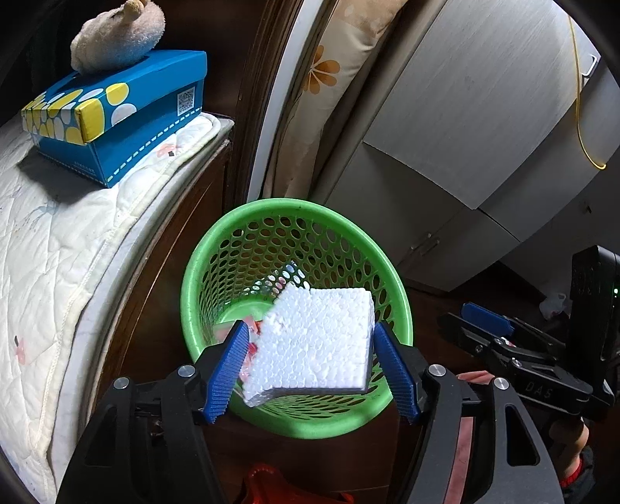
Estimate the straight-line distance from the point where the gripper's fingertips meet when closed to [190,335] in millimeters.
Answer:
104

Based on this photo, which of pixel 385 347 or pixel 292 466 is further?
pixel 292 466

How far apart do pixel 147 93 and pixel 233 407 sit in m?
0.265

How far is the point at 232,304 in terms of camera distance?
0.427 m

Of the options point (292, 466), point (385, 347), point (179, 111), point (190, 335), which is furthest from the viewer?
point (292, 466)

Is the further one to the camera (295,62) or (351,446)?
(351,446)

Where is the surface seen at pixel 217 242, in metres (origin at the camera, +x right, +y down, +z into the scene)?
(-0.093, -0.021, 0.228)

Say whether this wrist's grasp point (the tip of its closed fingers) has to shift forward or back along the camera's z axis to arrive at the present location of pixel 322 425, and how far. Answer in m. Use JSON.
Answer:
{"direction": "forward", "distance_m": 0.047}

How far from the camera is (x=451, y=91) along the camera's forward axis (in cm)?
31.4

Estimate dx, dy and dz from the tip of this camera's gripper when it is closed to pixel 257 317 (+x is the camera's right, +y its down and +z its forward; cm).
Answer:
(-9.9, 6.9, 31.8)

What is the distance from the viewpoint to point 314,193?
2.954ft

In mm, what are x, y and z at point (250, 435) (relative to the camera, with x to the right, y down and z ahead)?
(-168, 496, 542)

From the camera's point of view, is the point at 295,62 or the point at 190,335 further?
the point at 295,62

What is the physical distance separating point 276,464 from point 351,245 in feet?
2.174

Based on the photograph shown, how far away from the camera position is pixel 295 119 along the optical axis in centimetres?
55.0

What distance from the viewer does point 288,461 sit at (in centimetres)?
53.0

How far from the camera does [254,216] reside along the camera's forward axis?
10.62 inches

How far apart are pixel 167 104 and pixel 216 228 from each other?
143 mm

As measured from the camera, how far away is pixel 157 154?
0.587 feet

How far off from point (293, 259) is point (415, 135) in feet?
1.225

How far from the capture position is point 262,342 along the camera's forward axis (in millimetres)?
114

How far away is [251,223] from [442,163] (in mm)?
457

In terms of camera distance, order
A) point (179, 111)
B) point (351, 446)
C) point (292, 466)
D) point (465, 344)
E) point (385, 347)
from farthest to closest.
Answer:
point (351, 446) > point (292, 466) > point (179, 111) > point (465, 344) > point (385, 347)

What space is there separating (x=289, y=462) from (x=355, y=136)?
921mm

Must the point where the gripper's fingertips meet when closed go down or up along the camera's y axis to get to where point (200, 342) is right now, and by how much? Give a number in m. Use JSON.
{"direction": "down", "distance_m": 0.028}

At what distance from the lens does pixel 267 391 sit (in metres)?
0.095

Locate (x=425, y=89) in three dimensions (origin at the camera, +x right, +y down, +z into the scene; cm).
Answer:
(22.8, -34.0, 33.3)
